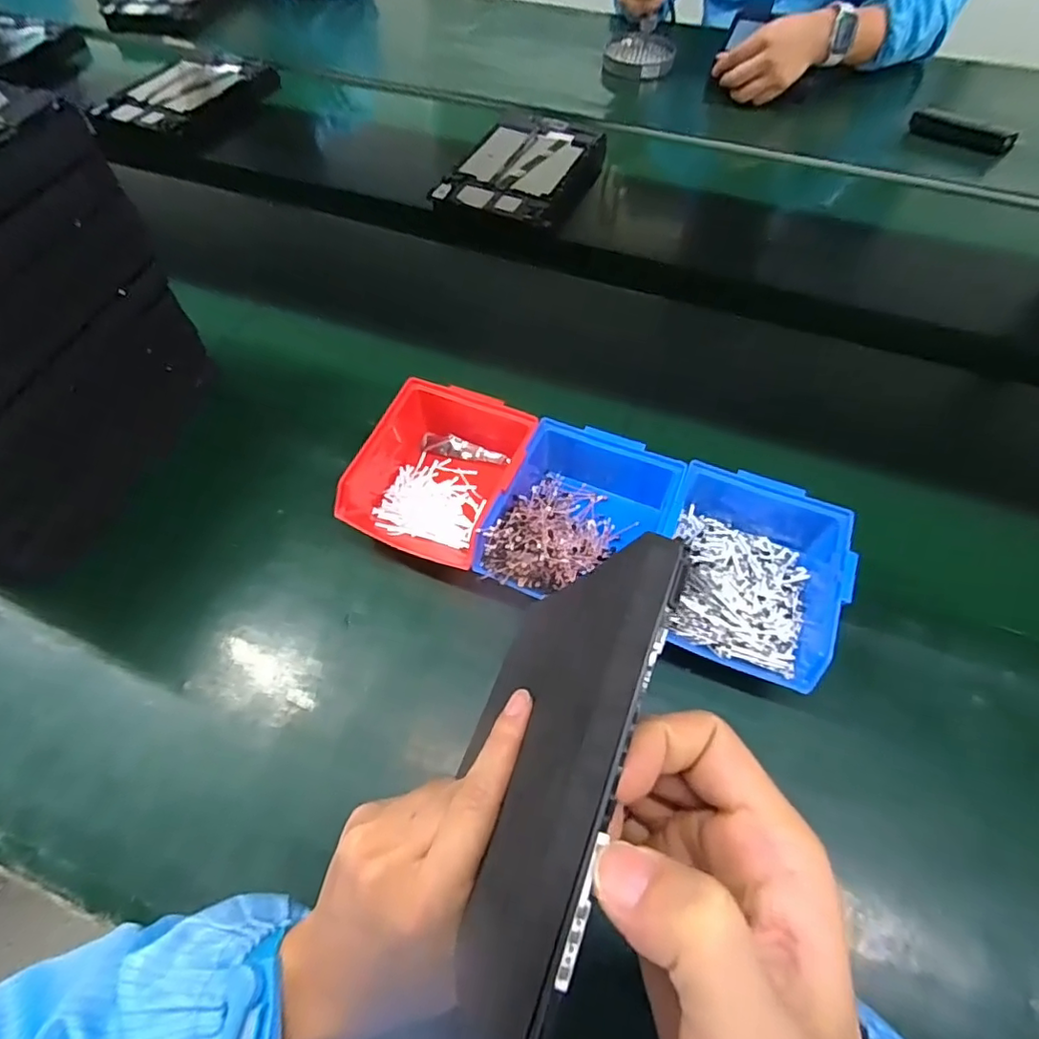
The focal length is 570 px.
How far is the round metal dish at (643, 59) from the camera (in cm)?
94.5
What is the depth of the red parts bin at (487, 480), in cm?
48.0
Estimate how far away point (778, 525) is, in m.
0.396
